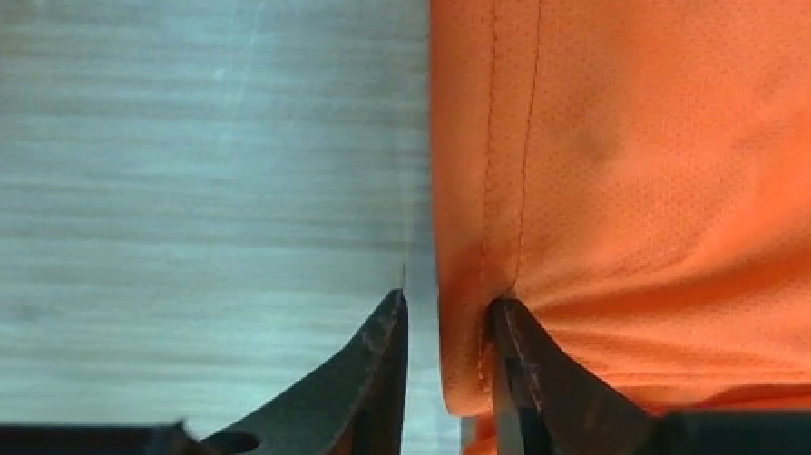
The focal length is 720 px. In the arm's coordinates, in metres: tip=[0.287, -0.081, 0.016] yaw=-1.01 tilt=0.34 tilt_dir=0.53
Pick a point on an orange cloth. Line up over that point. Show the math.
Orange cloth: pixel (741, 93)
Where the gripper would land: (453, 310)
Gap right in the image: about 0.051 m
Gap up in the image: about 0.047 m
Image right, in the arm's axes = (cos(yaw), sin(yaw)) = (cos(-1.01), sin(-1.01)) = (0.532, -0.847)
Image up, in the arm's axes = (-sin(yaw), cos(yaw)) = (0.847, 0.532)
Move = gap right * image right + gap up * image up = 0.051 * (0.532, -0.847) + 0.047 * (0.847, 0.532) = (0.067, -0.018) m
New position = tip + move = (0.287, -0.081) + (0.067, -0.018) = (0.354, -0.099) m
Length of the move = sqrt(0.067^2 + (-0.018)^2) = 0.069 m
Lined up before moving (within 0.02 m)? 0.069 >= 0.02, so no
